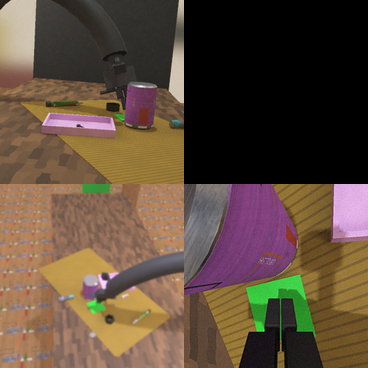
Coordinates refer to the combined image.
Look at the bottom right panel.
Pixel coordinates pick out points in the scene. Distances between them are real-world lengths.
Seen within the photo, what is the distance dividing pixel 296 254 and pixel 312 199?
0.06m

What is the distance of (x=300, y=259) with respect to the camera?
127mm

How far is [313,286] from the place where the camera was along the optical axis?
0.12 meters

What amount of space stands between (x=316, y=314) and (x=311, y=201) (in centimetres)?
11.6

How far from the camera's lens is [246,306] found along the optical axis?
15.2 centimetres

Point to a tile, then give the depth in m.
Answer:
(281, 291), 0.133 m

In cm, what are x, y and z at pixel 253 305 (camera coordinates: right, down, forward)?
(-2.7, 3.6, 14.5)

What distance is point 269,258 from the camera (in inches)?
2.62

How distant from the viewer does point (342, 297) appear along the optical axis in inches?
4.56

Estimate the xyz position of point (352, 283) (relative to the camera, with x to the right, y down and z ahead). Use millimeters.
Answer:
(74, 7, 112)

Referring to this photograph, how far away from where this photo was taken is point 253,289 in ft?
0.47

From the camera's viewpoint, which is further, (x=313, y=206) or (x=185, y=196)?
(x=313, y=206)

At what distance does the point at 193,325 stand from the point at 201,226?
21.4cm

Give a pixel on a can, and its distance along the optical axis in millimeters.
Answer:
(220,236), 30 millimeters

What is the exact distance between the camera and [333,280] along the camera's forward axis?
118 mm

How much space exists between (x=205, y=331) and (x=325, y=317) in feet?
0.56

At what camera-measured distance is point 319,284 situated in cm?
12.2
